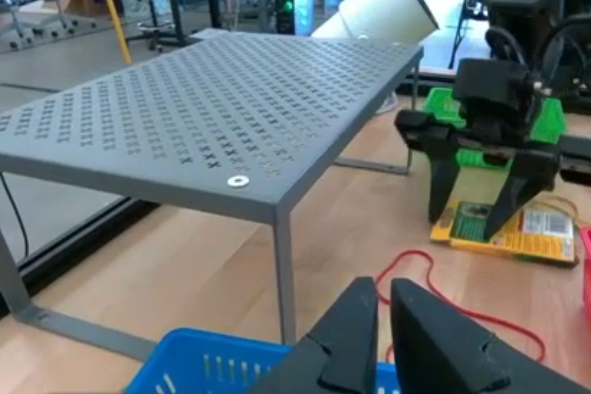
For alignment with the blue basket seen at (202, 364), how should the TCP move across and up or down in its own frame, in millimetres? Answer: left: 82 and down: 99
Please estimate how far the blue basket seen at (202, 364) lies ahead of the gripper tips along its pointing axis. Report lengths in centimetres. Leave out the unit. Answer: 9.9
